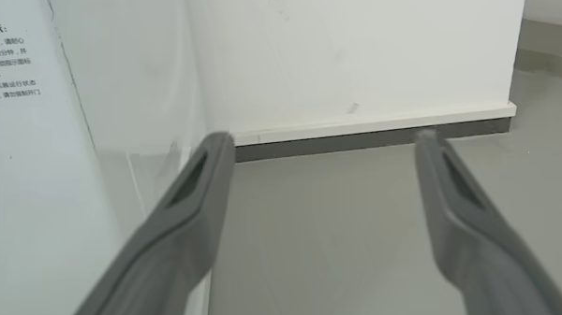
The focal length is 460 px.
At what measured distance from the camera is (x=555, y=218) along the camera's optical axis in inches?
32.46

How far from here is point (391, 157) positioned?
102.2 cm

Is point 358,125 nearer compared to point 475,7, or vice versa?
point 475,7

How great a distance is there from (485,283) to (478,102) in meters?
1.029

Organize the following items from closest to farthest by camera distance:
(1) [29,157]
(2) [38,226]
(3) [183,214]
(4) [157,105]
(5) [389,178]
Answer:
(3) [183,214] < (1) [29,157] < (2) [38,226] < (4) [157,105] < (5) [389,178]

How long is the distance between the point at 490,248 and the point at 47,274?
0.383 m

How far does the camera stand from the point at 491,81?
98.1cm

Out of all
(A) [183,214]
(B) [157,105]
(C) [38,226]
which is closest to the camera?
(A) [183,214]

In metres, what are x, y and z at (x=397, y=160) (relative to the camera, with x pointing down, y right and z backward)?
(0.005, 0.258, -1.014)

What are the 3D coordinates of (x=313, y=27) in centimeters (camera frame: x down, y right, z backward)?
(-26.2, 6.4, -90.9)

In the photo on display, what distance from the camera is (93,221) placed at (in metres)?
0.358

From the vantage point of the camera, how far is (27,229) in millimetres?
357

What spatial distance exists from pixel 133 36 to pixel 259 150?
2.049ft

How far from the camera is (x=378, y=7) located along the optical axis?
0.889 m

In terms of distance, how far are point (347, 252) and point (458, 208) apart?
0.743 m

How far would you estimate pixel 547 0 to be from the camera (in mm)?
1428

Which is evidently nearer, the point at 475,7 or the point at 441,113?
the point at 475,7

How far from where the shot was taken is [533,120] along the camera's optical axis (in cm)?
109.6

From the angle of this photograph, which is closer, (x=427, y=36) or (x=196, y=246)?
(x=196, y=246)

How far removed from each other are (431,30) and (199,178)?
0.917 metres

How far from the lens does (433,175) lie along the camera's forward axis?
0.097m

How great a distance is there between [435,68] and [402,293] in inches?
19.17

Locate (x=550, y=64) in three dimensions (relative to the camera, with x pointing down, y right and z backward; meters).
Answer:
(-0.279, 0.804, -1.306)
